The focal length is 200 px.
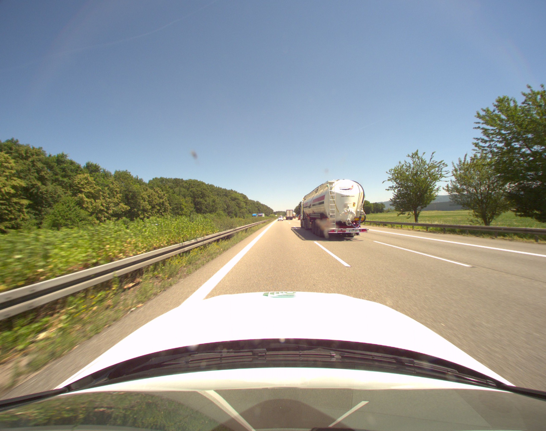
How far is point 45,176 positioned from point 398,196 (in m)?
54.8

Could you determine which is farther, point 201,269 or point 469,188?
point 469,188

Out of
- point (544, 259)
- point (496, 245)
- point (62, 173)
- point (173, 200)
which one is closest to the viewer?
point (544, 259)

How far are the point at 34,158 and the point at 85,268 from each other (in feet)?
152

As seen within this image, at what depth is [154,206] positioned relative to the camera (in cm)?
6098

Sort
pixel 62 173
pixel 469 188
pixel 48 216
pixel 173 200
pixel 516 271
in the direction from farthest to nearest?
1. pixel 173 200
2. pixel 62 173
3. pixel 48 216
4. pixel 469 188
5. pixel 516 271

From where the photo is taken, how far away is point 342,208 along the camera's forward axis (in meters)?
11.3

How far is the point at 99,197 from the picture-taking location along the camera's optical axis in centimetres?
4329

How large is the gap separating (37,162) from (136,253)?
4560 centimetres

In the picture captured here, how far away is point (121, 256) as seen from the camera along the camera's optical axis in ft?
14.0

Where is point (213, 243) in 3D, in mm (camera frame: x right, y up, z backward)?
(-2795, -1282, -9003)

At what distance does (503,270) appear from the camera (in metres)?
5.41

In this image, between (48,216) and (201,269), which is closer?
(201,269)

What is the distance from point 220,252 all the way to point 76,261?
215 inches

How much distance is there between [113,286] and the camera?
3.51 meters

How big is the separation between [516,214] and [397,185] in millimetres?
15619

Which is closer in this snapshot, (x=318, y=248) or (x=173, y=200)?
(x=318, y=248)

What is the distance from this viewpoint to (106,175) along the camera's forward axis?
52.7 m

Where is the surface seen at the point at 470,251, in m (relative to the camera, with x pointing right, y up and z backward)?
(7.71, -1.47, -8.12)

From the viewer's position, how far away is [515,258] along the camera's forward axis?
6864 millimetres

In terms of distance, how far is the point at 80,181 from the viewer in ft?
132

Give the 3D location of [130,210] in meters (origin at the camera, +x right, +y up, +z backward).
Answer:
(-42.51, 1.00, -59.32)

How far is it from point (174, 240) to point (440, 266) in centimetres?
782
